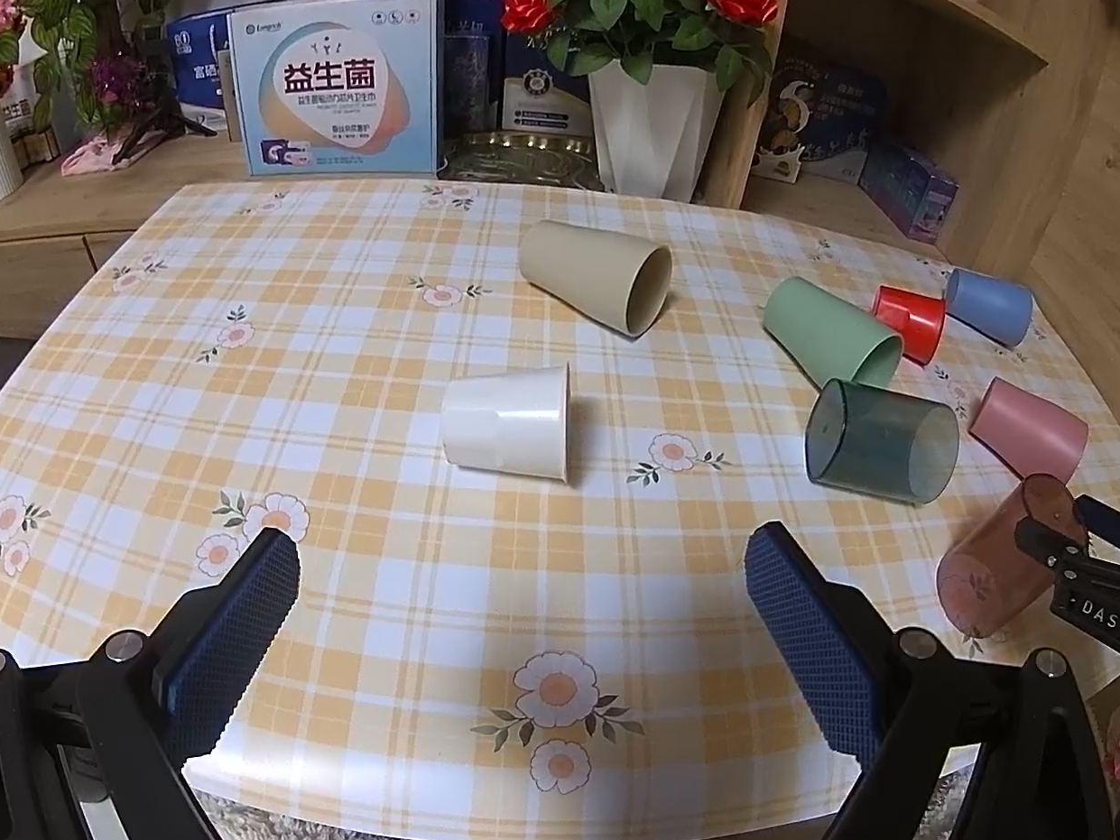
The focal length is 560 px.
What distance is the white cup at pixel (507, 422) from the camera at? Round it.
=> ~0.28 meters
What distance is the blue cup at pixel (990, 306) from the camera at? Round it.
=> ~0.45 meters
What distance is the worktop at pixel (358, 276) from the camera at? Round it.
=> ~0.45 meters
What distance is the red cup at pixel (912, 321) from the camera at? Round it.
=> ~0.40 meters
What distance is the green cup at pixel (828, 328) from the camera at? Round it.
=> ~0.36 meters
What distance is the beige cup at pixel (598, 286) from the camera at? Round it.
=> ~0.38 meters
